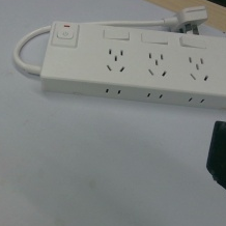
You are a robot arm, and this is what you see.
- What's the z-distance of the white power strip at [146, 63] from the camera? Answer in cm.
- 24.9cm from the camera.
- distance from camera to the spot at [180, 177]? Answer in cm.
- It's roughly 21.9cm from the lens.
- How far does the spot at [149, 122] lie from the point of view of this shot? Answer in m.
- 0.243m or so.
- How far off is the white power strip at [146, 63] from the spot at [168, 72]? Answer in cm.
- Looks like 2.4cm.
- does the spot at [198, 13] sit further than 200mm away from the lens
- yes
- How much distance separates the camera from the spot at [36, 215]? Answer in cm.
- About 18.0cm.
